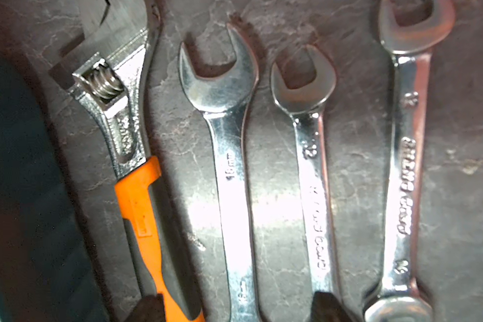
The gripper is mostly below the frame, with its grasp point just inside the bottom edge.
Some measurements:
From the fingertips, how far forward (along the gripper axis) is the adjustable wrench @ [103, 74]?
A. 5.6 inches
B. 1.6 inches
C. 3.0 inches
C
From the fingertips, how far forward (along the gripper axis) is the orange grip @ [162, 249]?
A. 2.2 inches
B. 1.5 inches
A
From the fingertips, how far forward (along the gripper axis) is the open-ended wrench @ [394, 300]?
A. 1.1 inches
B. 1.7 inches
B
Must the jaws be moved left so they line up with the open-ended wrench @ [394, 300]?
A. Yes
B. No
B
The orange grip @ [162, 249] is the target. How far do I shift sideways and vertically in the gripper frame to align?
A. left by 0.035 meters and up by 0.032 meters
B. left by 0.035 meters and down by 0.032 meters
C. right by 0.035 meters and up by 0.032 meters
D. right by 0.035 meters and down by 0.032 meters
B
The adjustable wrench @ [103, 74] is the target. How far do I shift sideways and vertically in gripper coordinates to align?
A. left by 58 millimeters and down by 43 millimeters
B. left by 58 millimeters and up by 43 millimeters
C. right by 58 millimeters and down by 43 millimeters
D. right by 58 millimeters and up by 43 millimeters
B
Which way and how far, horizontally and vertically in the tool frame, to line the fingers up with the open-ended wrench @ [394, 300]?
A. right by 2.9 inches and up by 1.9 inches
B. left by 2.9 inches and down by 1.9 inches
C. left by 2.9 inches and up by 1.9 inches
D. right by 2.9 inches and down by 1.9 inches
D
